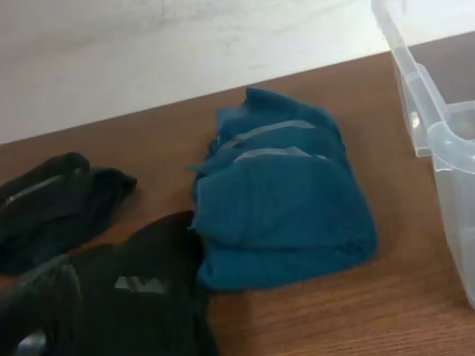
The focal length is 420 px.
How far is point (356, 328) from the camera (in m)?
0.259
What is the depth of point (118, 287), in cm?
25.5
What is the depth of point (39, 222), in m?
0.379
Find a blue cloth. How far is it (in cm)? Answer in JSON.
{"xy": [282, 222], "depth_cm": 27.6}
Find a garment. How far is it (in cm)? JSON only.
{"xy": [49, 209], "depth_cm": 39.1}
